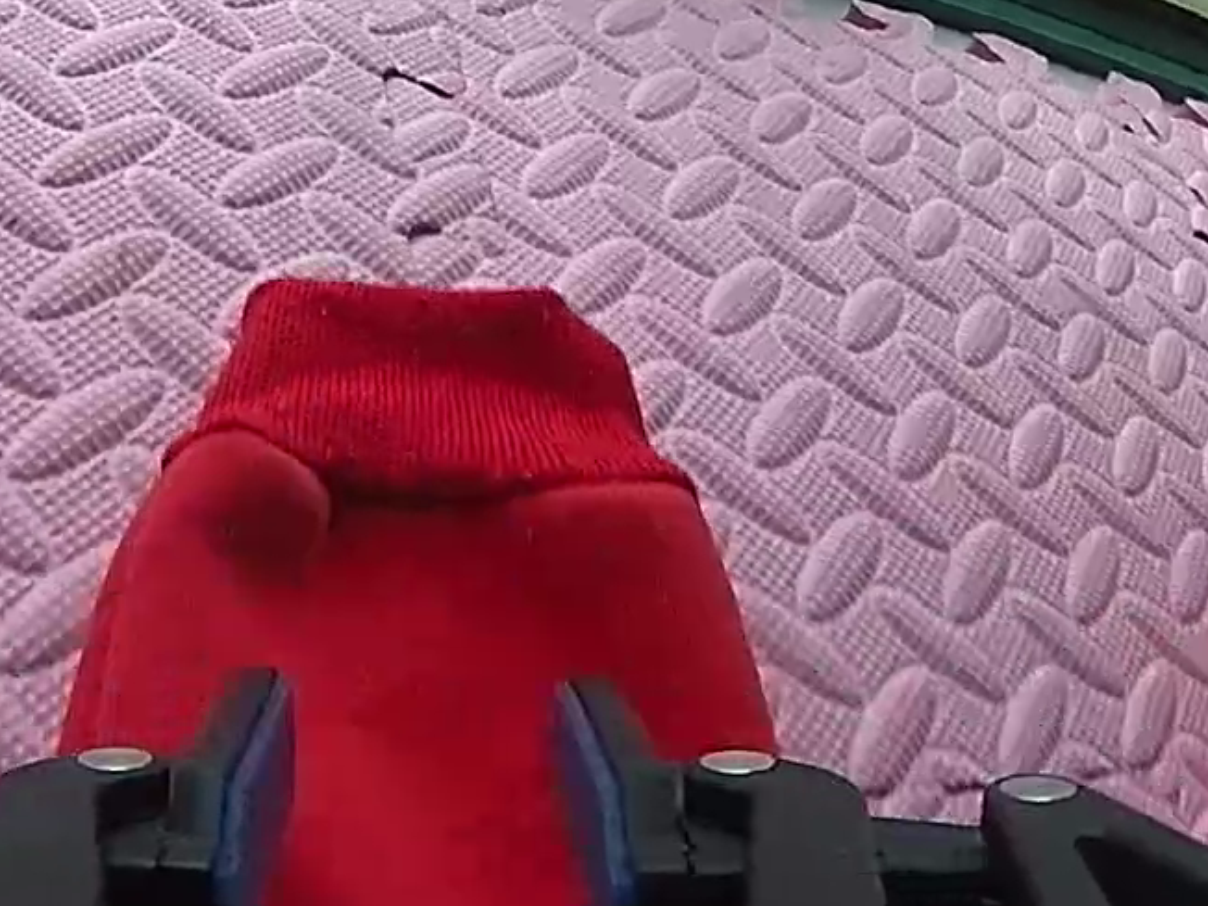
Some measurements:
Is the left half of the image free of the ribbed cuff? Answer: No
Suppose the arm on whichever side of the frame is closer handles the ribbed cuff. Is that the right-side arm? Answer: No
